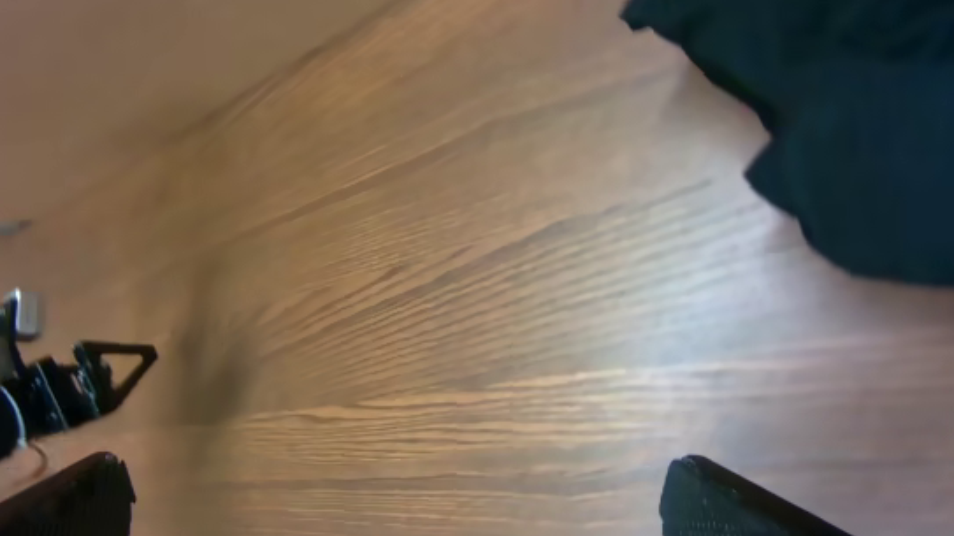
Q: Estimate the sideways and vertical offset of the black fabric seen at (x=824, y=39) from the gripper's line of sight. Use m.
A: Right by 0.163 m, up by 0.063 m
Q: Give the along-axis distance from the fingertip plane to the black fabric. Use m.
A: About 0.163 m
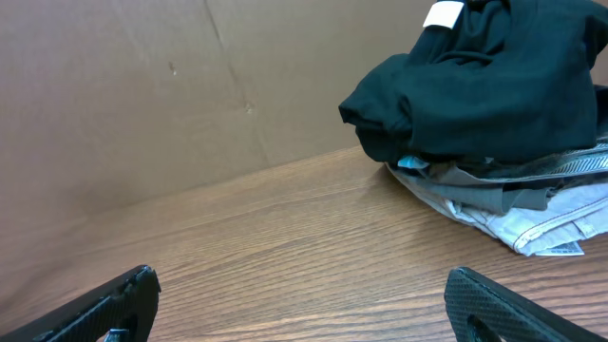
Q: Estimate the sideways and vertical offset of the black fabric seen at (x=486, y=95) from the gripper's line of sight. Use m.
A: Right by 0.150 m, up by 0.023 m
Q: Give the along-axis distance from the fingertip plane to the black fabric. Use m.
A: About 0.181 m
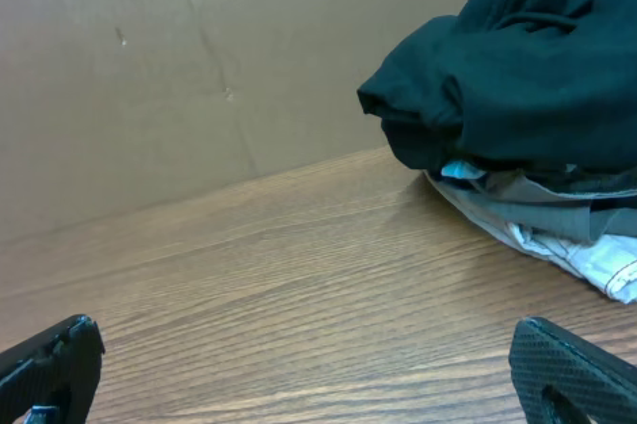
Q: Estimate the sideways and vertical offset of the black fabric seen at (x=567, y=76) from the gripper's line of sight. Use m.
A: Right by 0.149 m, up by 0.020 m
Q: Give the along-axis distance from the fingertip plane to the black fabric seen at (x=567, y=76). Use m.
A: About 0.181 m
